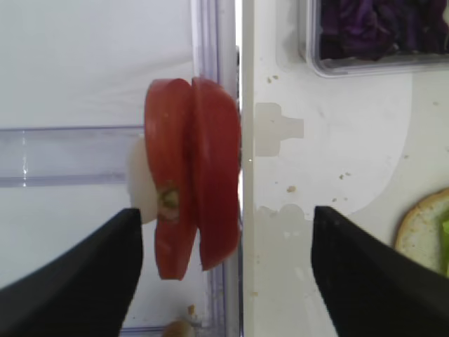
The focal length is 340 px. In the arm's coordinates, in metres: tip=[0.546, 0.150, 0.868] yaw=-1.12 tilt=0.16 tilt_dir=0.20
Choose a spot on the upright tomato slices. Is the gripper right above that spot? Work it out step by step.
Upright tomato slices: pixel (193, 176)
Going straight down, the gripper lands at: (226, 215)
Error right in the picture ≈ -0.013 m
Error up in the picture ≈ 0.013 m
Picture right, in the arm's axes = (cos(yaw), sin(yaw)) = (cos(-1.12), sin(-1.12)) = (0.436, -0.900)
Picture up, in the arm's axes = (-sin(yaw), cos(yaw)) = (0.900, 0.436)
Move = error right × picture right + error up × picture up = -0.013 × (0.436, -0.900) + 0.013 × (0.900, 0.436) = (0.006, 0.017) m
Goal = tip + move = (0.546, 0.150) + (0.006, 0.017) = (0.552, 0.167) m
Length of the move = √(0.006² + 0.017²) = 0.018 m
Lined up (within 0.02 m)? 0.018 < 0.02, so yes
